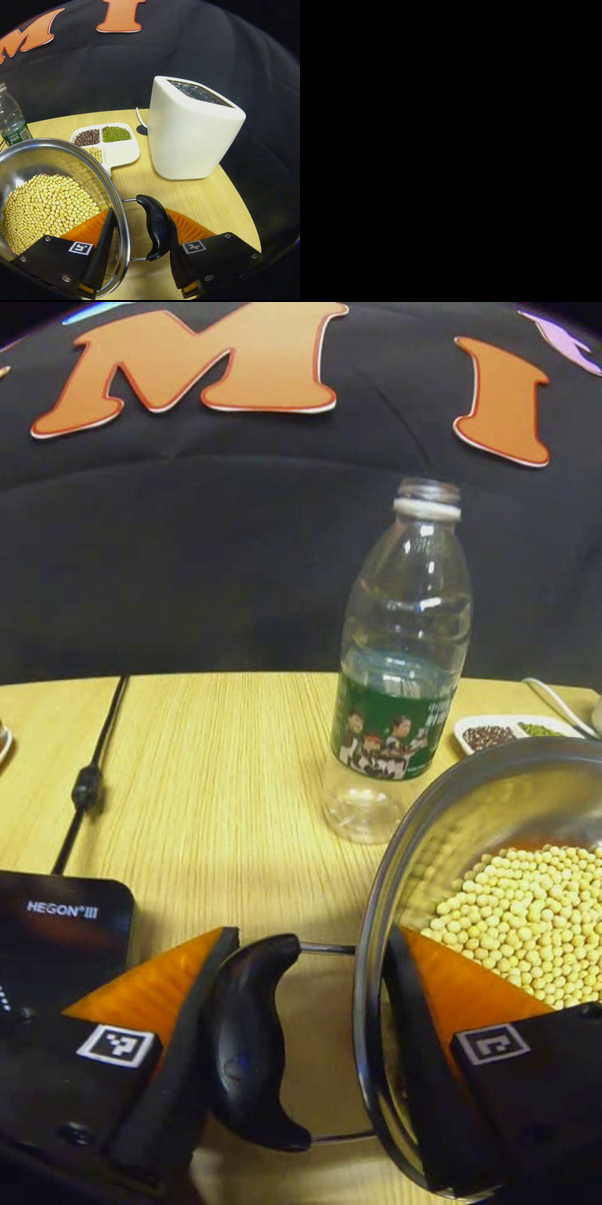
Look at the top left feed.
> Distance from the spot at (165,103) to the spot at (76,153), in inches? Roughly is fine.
6 inches
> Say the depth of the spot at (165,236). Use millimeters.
91 millimeters
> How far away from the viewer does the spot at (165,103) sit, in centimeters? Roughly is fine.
17 centimeters
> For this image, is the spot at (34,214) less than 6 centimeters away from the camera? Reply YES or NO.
NO
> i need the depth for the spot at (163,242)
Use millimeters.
87 millimeters
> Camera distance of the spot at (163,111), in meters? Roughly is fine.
0.18 meters
